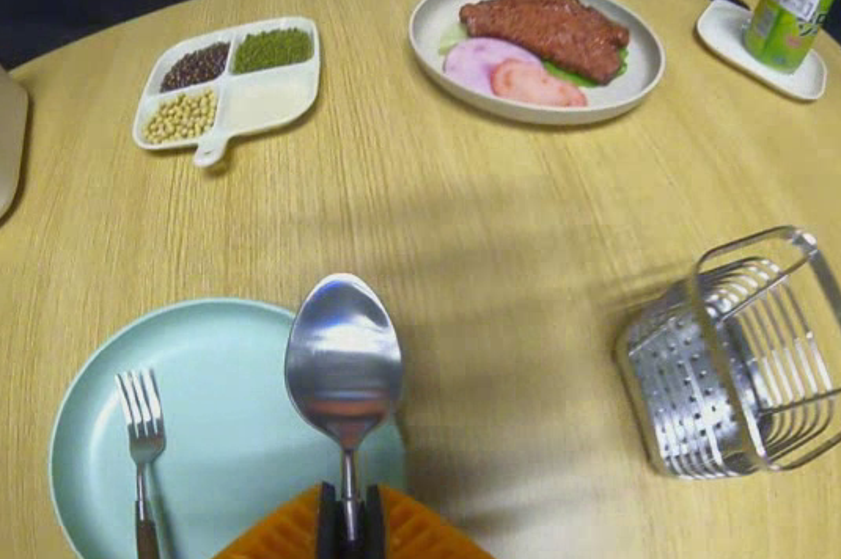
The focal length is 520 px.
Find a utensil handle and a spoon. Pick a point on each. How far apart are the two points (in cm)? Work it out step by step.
Utensil handle: at (146, 526), depth ~ 23.1 cm
Spoon: at (343, 354), depth ~ 17.0 cm
Gap in the image plane ~ 16.3 cm
Depth gap = 23.1 - 17.0 = 6.1 cm
Distance = sqrt(gap in the image plane**2 + depth gap**2) = sqrt(16.3**2 + 6.1**2) = 17.4 cm
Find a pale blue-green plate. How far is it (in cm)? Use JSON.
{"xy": [246, 456], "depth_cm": 26.7}
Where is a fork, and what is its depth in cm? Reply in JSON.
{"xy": [132, 382], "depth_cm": 29.2}
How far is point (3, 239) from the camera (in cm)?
40.5
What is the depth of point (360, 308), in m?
0.177
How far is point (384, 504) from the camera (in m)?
0.127
